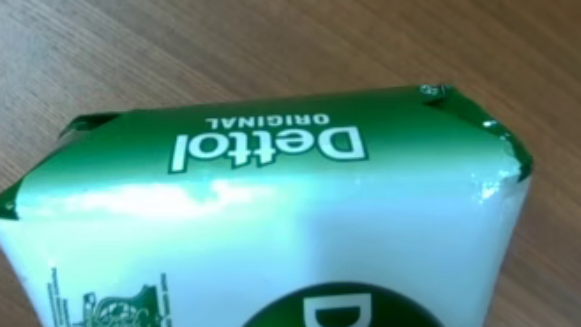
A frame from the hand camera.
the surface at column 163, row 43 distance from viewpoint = 0.335 m
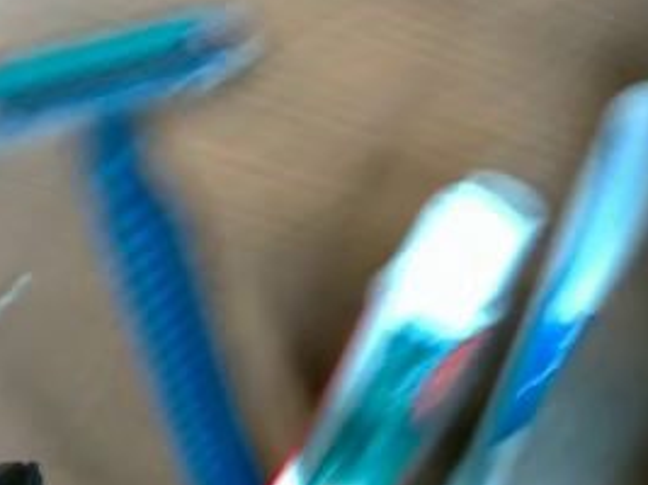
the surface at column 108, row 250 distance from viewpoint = 0.158 m
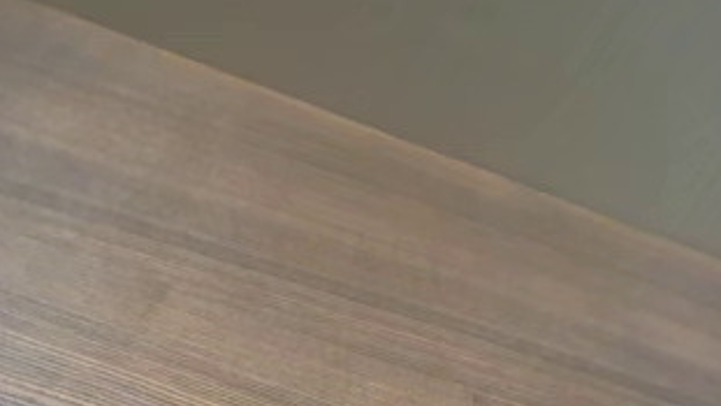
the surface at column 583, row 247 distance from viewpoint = 0.577 m
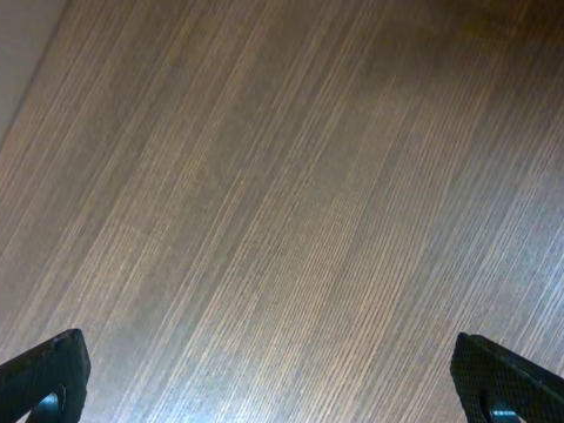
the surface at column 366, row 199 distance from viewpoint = 0.306 m
